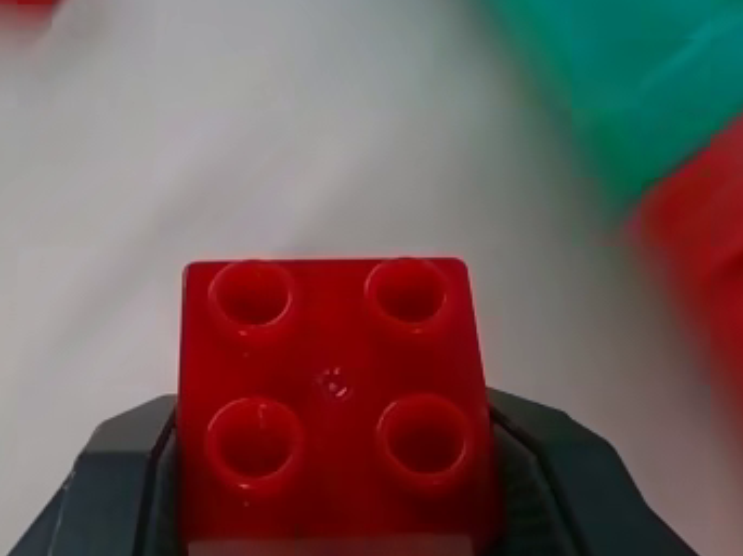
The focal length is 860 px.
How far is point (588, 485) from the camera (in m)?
0.071
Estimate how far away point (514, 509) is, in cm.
7.8
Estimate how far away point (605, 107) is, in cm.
13.0
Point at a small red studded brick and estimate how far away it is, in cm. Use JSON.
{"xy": [336, 412], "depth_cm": 8.5}
